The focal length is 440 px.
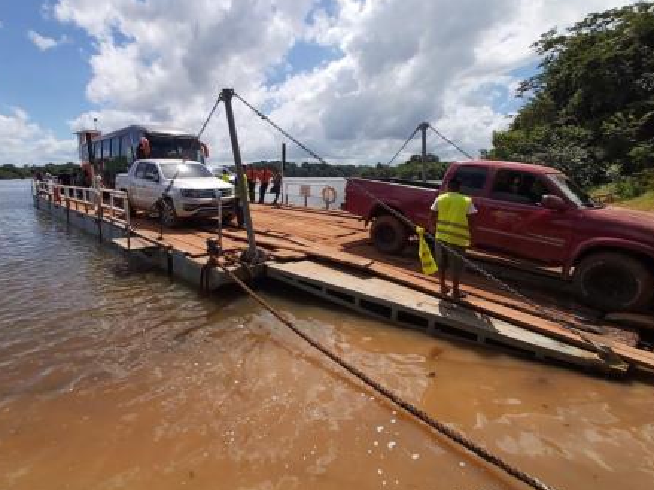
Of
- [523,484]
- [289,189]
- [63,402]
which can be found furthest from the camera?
[289,189]

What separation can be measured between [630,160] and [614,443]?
20117 millimetres

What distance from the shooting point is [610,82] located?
2154 cm

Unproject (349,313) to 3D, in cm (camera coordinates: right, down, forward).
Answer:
(32, 105, 699)

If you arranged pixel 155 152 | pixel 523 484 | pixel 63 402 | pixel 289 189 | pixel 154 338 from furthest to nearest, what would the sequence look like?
pixel 289 189 → pixel 155 152 → pixel 154 338 → pixel 63 402 → pixel 523 484

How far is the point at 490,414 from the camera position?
14.4ft

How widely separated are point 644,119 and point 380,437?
2181cm

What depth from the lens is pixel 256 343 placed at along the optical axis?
604cm

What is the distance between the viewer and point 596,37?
23.8m

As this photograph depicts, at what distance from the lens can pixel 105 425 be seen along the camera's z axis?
4125 millimetres

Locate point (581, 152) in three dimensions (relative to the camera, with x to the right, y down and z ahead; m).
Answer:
(11.09, -4.12, 20.08)

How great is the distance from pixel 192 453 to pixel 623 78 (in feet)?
83.1

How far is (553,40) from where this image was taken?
84.5ft

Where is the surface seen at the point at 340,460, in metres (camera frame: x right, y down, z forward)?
(0.09, 1.74, 3.72)

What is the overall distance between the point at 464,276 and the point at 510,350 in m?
2.33

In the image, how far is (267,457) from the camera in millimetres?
3732

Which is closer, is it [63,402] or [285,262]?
[63,402]

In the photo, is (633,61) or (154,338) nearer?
(154,338)

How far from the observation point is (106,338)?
616 cm

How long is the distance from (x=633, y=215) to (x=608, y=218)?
1.27 feet

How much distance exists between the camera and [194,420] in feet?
13.9

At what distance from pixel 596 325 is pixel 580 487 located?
10.2 ft

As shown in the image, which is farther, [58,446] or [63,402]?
[63,402]
